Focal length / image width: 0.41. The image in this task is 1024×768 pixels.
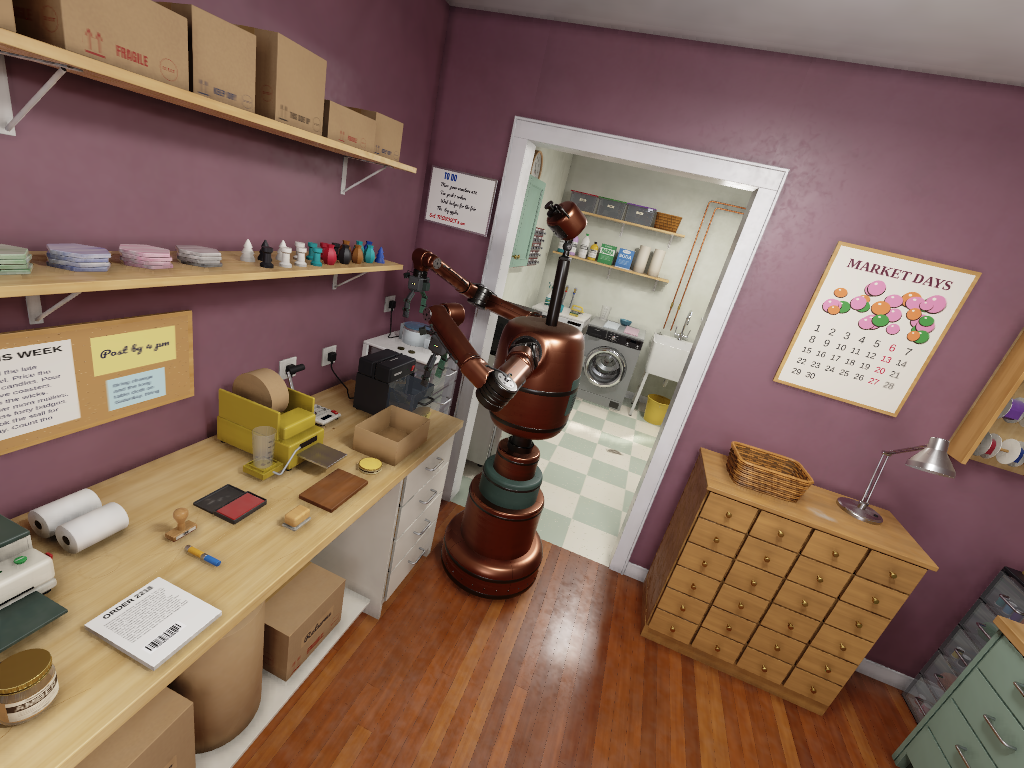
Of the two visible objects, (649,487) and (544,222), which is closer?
(649,487)

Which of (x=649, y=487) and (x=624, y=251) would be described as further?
(x=624, y=251)

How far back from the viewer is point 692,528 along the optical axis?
194.2cm

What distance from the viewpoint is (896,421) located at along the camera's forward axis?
6.266 ft

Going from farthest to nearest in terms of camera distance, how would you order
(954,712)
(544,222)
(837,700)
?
(544,222) > (837,700) > (954,712)

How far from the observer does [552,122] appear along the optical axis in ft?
6.587

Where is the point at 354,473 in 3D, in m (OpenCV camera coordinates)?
(-0.534, 0.303, 1.504)

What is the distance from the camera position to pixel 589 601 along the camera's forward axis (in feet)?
7.476

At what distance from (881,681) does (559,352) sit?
236.9 centimetres

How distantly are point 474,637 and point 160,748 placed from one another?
44.83 inches

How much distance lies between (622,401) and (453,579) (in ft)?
10.336

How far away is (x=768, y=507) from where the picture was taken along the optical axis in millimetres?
1771

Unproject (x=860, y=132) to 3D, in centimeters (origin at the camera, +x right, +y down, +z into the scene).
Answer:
(132.6, -95.7, 168.7)

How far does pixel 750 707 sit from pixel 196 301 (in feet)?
8.697

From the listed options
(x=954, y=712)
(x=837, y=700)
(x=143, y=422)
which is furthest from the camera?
(x=837, y=700)

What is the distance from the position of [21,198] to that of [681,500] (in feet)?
8.179

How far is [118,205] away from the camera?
1.061m

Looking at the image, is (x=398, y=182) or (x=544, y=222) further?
(x=544, y=222)

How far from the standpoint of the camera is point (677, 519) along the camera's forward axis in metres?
2.201

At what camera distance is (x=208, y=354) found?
1.417 m

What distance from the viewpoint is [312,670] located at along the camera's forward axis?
1.580m

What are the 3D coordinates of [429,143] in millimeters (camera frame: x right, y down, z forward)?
(-409, -1194, 2202)

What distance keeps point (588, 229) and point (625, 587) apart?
386.0 centimetres
